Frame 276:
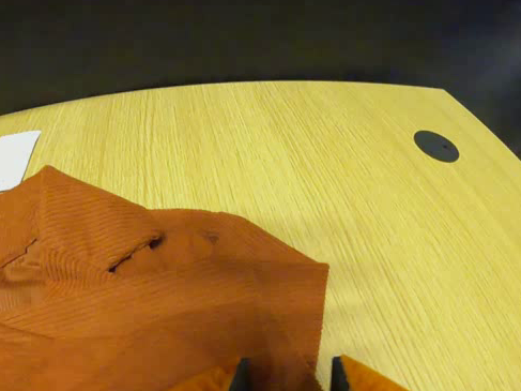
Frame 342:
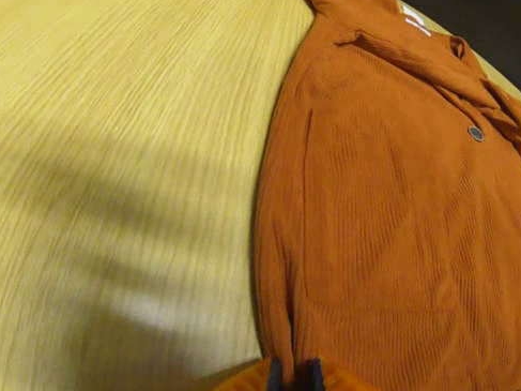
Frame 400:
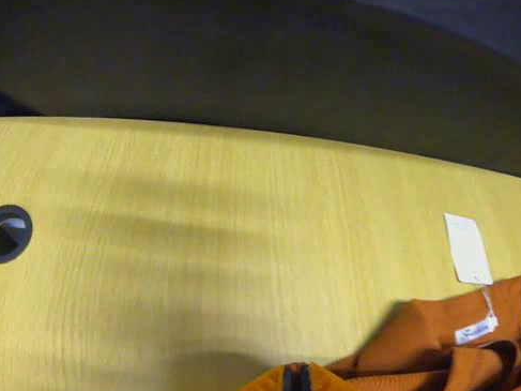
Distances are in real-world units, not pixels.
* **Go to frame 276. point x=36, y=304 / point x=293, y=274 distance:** 164 mm
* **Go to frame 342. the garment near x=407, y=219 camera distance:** 202 mm
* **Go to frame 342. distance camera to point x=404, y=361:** 153 mm
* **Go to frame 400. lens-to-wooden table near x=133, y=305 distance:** 203 mm
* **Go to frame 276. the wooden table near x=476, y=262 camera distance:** 237 mm
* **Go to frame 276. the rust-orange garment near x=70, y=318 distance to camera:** 164 mm
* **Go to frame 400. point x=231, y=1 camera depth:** 194 mm
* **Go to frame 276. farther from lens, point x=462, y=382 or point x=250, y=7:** point x=250, y=7
